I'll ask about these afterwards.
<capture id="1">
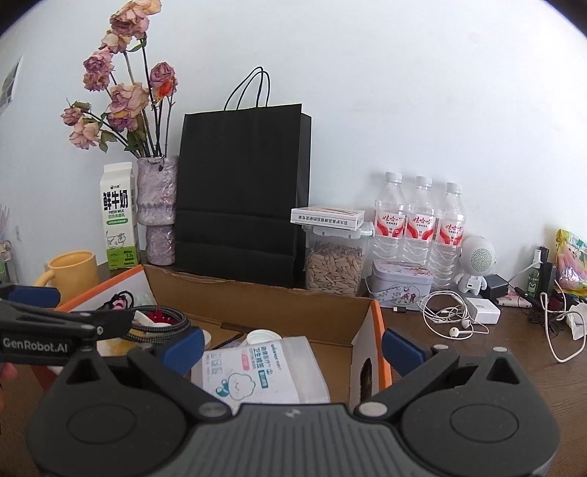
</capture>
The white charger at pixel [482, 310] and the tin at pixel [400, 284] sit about 15.8 centimetres from each other.
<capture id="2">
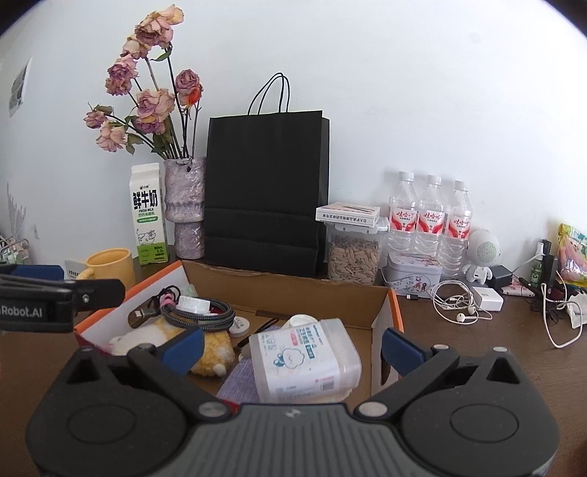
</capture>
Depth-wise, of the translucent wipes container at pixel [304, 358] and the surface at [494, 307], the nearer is the translucent wipes container at pixel [304, 358].
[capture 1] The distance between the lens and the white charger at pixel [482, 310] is 37.6 centimetres.
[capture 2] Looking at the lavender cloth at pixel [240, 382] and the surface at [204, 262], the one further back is the surface at [204, 262].
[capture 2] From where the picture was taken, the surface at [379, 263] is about 53.2 centimetres away.
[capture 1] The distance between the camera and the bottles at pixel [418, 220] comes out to 46.7 centimetres.
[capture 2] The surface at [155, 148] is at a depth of 52.6 centimetres.
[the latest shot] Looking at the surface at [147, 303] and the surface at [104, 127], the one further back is the surface at [104, 127].
